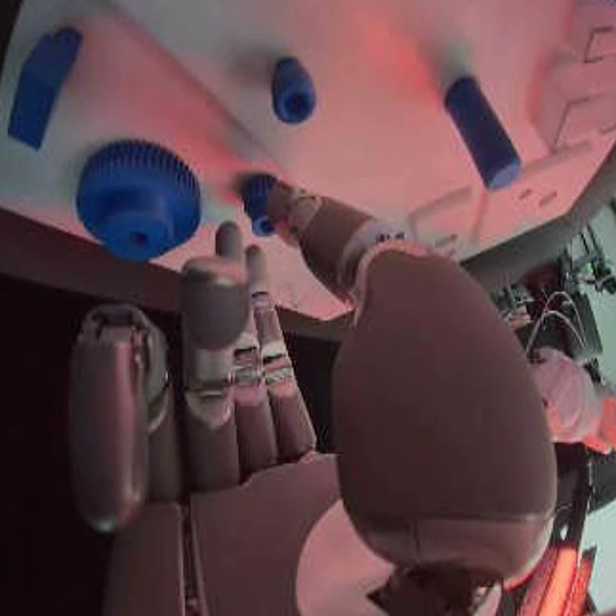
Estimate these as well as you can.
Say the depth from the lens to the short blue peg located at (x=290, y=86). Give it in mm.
Roughly 62 millimetres.
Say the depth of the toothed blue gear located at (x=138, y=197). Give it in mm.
Roughly 89 millimetres.
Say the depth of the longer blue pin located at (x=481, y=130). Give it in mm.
Roughly 76 millimetres.
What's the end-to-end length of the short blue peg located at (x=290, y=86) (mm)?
Roughly 18 millimetres.
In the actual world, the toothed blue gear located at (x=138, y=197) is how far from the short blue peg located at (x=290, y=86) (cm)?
Roughly 8 centimetres.
